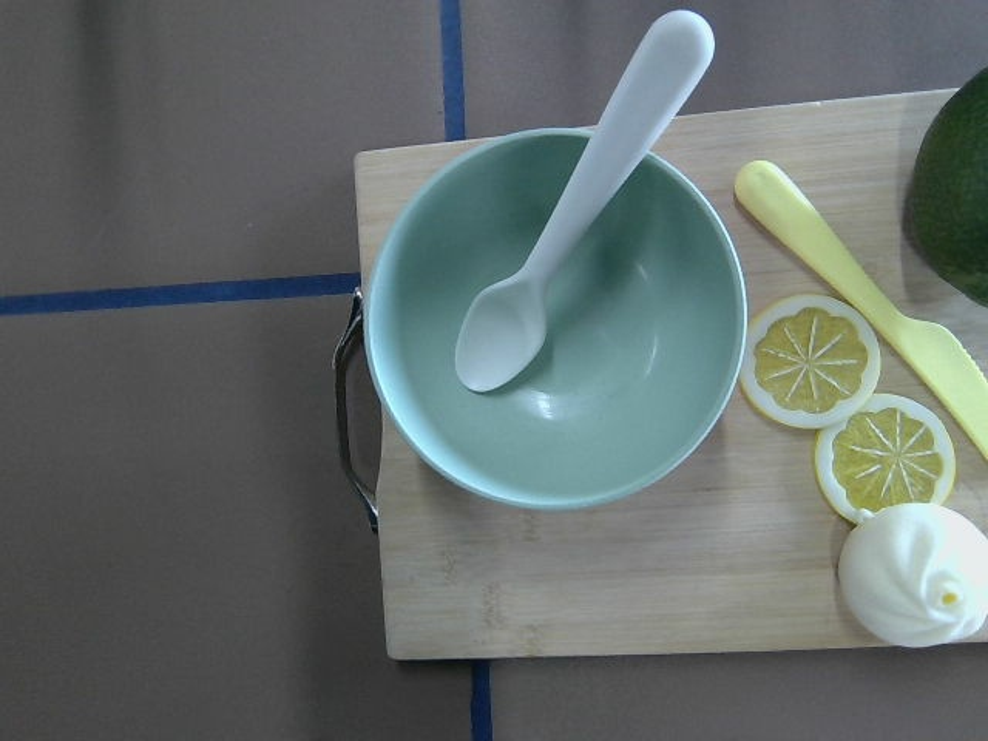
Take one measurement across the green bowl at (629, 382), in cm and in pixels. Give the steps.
Actual size ≈ 13.6 cm
Edge pixels: (377, 259), (734, 383)
Apparent size = √((734 - 377)² + (383 - 259)²) = 378 px
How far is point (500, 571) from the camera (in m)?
0.329
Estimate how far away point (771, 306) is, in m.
0.317
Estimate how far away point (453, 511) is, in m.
0.332
